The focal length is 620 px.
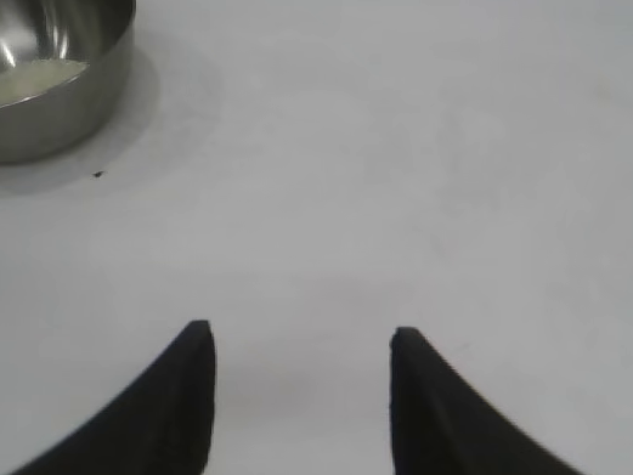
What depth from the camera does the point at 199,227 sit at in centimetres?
39.9

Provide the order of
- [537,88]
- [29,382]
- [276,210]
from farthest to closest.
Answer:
[537,88] > [276,210] > [29,382]

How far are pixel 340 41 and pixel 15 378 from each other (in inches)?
13.79

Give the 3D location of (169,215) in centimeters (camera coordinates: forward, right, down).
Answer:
(40.5, -9.6, -1.4)

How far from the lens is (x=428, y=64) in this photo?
499 mm

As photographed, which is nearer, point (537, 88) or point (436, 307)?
point (436, 307)

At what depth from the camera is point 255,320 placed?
0.36 m

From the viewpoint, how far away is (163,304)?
367 mm

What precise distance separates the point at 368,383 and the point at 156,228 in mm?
166

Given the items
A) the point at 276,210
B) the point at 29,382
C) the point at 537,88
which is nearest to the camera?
the point at 29,382

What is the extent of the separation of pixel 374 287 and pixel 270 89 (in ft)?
0.64

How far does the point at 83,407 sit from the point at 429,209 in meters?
0.24

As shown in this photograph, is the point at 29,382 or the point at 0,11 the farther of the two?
the point at 0,11

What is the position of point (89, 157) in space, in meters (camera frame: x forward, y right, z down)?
(0.438, -0.161, -0.057)

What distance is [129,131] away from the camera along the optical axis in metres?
0.45

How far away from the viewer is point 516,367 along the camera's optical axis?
34.6cm

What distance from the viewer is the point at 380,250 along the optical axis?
15.31 inches

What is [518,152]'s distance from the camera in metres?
0.44

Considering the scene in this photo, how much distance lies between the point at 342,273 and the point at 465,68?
223 millimetres

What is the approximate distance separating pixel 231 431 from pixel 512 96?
319 millimetres

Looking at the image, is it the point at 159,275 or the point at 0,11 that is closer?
the point at 159,275

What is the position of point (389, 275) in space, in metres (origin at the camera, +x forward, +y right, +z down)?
(0.379, 0.044, 0.023)

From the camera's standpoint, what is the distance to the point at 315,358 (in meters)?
0.35
